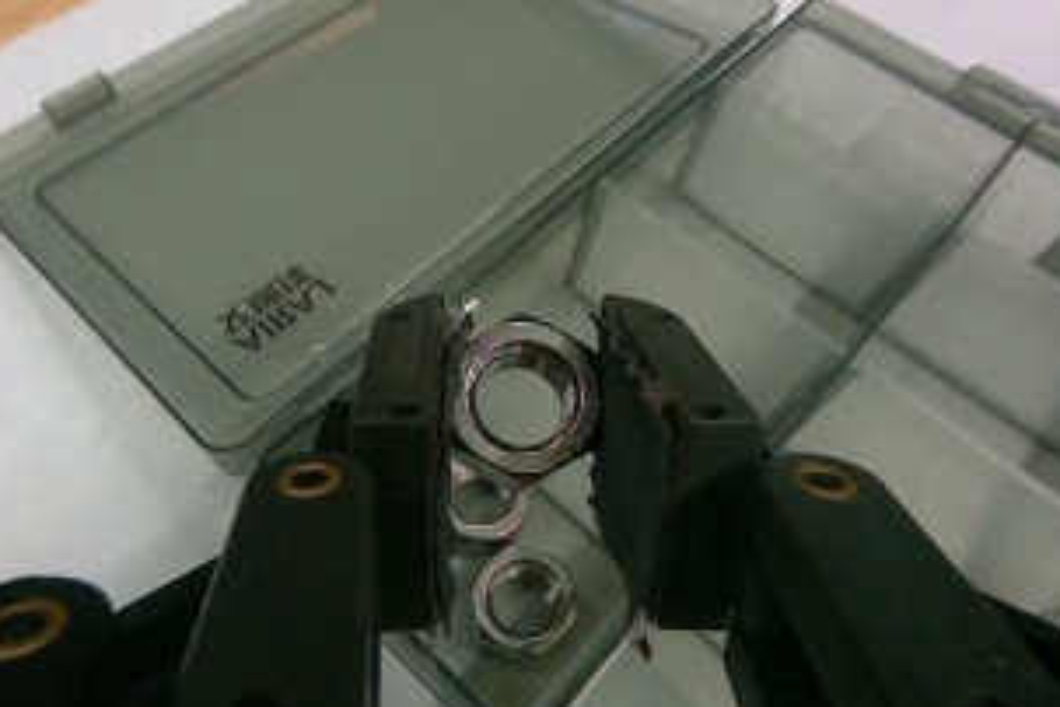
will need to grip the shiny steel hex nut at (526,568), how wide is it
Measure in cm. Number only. 2.1
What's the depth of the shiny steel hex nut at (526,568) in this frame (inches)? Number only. 6.3
